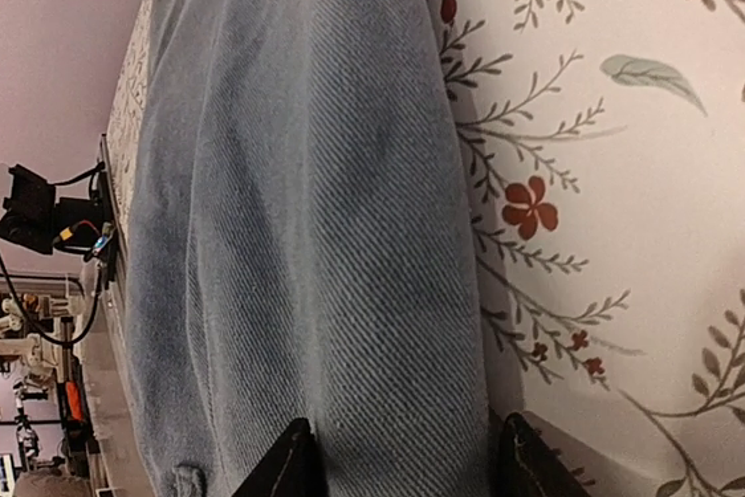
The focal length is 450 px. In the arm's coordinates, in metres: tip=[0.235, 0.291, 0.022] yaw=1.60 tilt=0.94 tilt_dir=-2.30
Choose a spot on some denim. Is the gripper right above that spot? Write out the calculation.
Denim: at (350, 328)
Going straight down, the gripper lands at: (407, 436)
Error right in the image ≈ -0.008 m
Error up in the image ≈ 0.026 m
Image right, in the arm's axes = (cos(yaw), sin(yaw)) = (cos(1.60), sin(1.60)) = (-0.029, 1.000)
Image up, in the arm's axes = (-sin(yaw), cos(yaw)) = (-1.000, -0.029)
Move = error right × image right + error up × image up = -0.008 × (-0.029, 1.000) + 0.026 × (-1.000, -0.029) = (-0.026, -0.009) m
Goal = tip + move = (0.235, 0.291) + (-0.026, -0.009) = (0.209, 0.282) m
Length of the move = √((-0.026)² + (-0.009)²) = 0.028 m
Lined up (within 0.02 m)? 0.028 ≥ 0.02, so no
